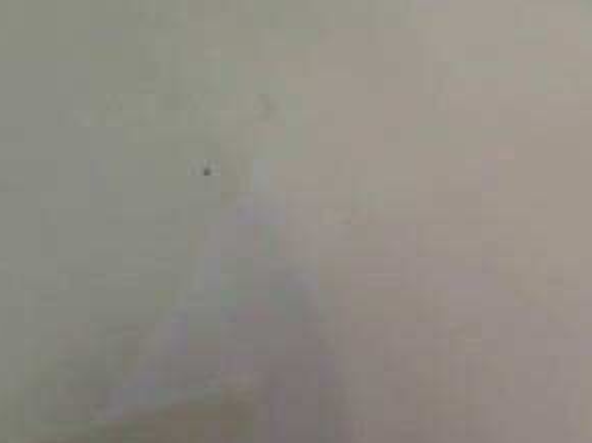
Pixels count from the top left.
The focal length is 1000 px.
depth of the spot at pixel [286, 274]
Somewhere near 122 millimetres.
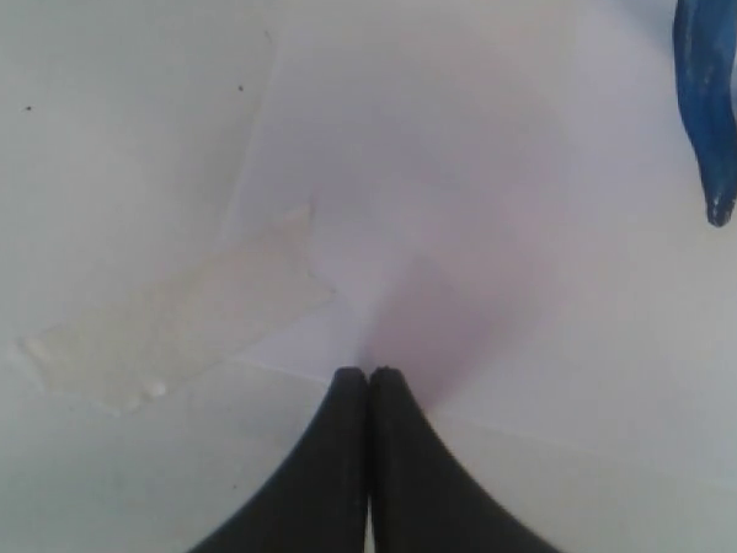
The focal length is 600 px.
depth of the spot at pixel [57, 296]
Somewhere near 106 millimetres.
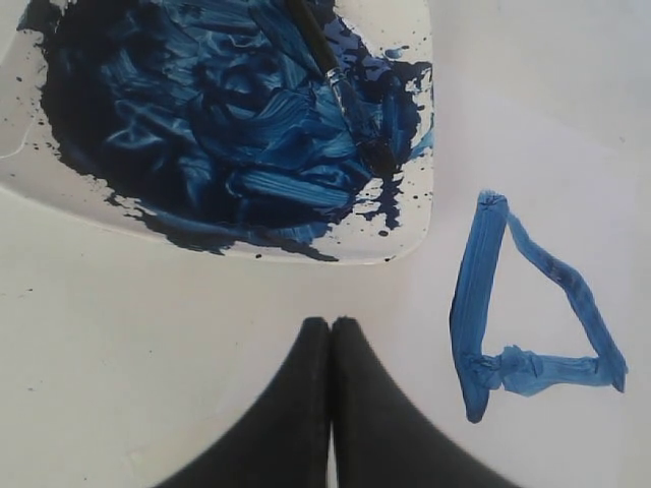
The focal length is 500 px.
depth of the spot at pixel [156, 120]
Somewhere near 286 millimetres.
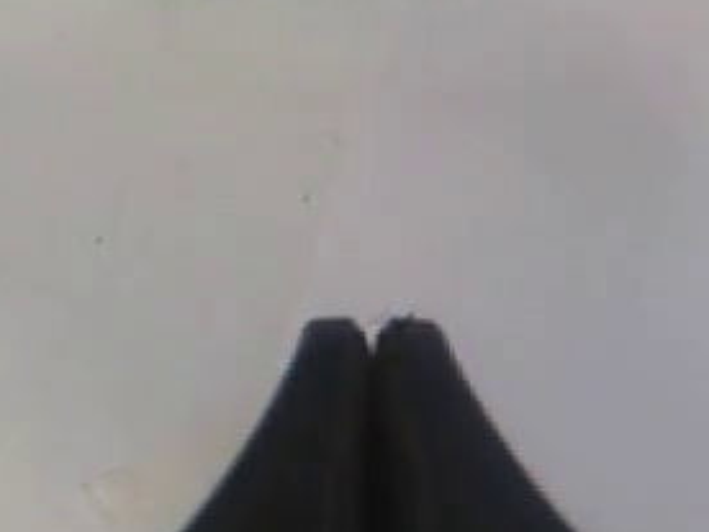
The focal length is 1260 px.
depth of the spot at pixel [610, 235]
Somewhere near 248 millimetres.
